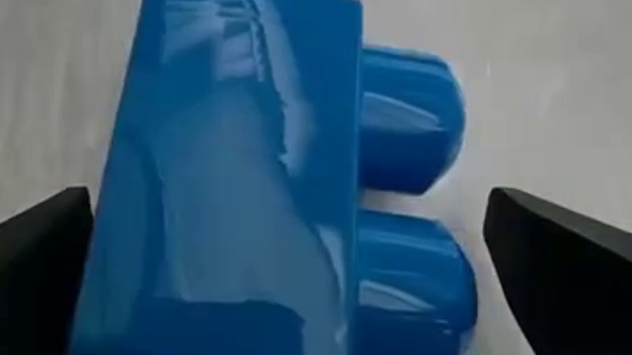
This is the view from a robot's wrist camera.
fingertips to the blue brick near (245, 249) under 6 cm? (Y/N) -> Y
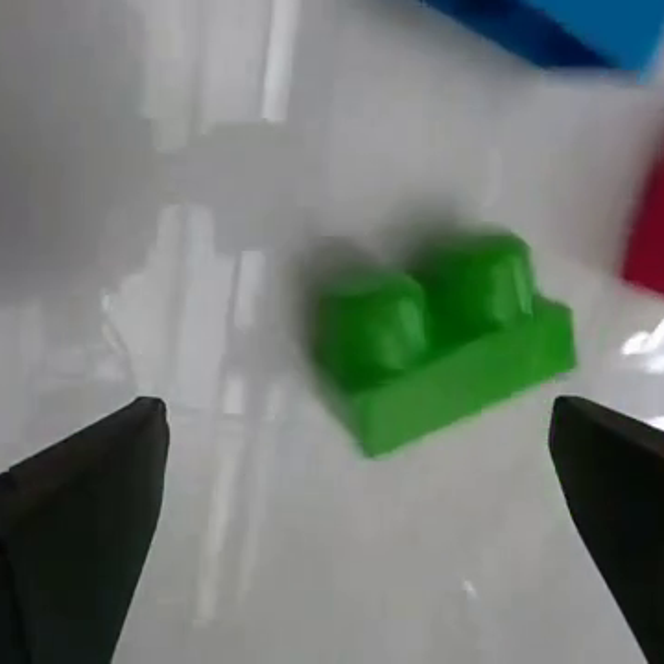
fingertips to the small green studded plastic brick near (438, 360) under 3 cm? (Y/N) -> N
